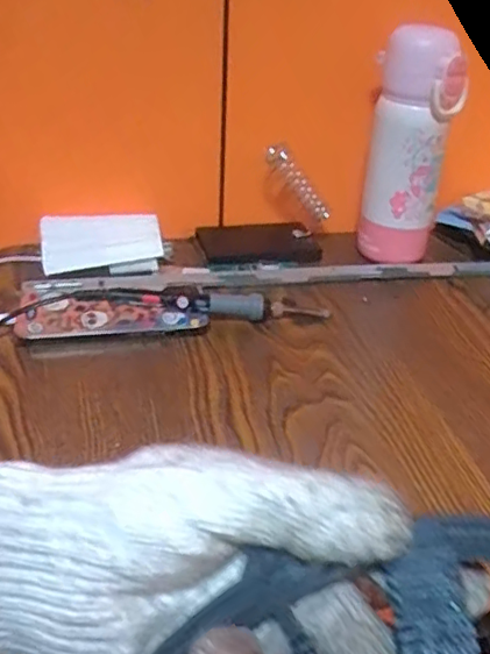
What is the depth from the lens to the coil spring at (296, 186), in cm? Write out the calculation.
Edge pixels: (269, 146), (325, 220)
Actual span across the view: about 8.8 cm
Span in pixels = sqrt((325 - 269)^2 + (220 - 146)^2) = 93 px
Focal length: about 650 px
Distance = focal length * actual span / span in pixels = 650 * 8.8 / 93 = 61.5 cm
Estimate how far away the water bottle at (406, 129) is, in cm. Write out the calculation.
Edge pixels: (431, 24), (398, 263)
Actual span across the view: about 21.8 cm
Span in pixels = sqrt((431 - 398)^2 + (263 - 24)^2) = 241 px
Distance = focal length * actual span / span in pixels = 650 * 21.8 / 241 = 58.8 cm
